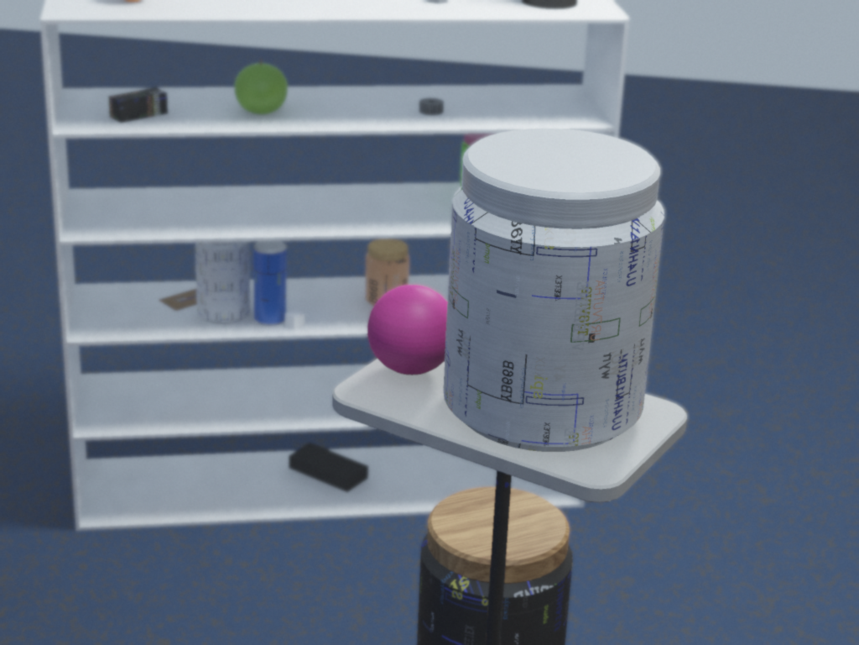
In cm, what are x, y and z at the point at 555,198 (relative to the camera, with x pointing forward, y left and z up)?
(60.1, -4.8, 4.7)

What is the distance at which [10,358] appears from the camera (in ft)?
10.52

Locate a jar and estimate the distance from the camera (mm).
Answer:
(552,287), 613 mm

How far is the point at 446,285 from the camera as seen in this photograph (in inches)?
108.51

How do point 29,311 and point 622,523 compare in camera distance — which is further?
point 29,311

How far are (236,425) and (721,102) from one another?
2.72 m

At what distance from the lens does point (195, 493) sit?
9.065ft

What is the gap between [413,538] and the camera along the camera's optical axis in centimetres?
267.2

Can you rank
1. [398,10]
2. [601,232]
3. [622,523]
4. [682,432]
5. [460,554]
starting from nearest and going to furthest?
1. [601,232]
2. [682,432]
3. [460,554]
4. [398,10]
5. [622,523]

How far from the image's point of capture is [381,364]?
0.71 meters

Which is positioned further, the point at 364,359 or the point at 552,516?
the point at 364,359

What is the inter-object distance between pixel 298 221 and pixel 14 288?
119.5 cm

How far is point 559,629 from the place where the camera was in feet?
2.88

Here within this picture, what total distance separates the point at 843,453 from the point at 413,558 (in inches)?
35.06

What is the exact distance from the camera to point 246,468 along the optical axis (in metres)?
2.85

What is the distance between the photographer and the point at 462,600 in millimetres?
852

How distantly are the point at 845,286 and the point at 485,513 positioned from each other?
295.4 cm

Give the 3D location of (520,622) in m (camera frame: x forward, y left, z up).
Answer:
(0.855, -0.049, -0.161)
